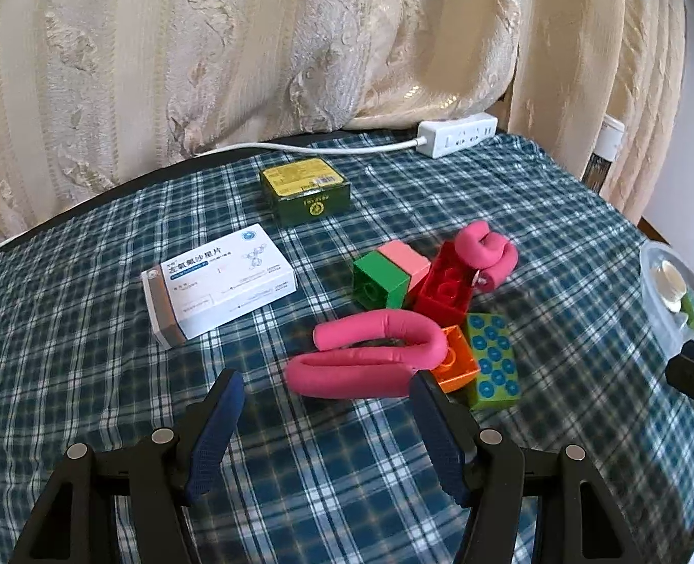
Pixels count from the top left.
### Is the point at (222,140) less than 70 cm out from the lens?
Yes

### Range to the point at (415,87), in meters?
It's about 0.38 m away.

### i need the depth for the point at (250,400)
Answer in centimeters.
Maybe 16 cm.

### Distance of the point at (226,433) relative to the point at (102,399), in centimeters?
roughly 13 cm

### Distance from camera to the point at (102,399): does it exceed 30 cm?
No

